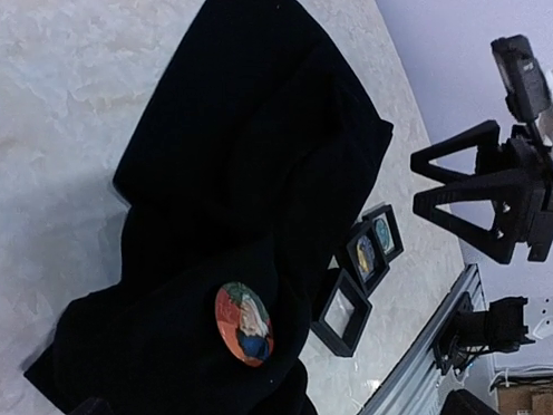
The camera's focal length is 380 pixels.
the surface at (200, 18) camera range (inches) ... 13.9
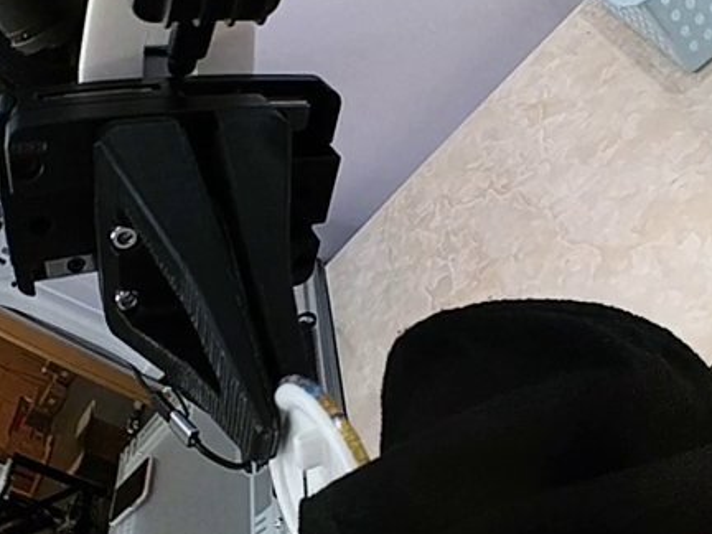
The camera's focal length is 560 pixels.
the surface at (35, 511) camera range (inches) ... 114.3
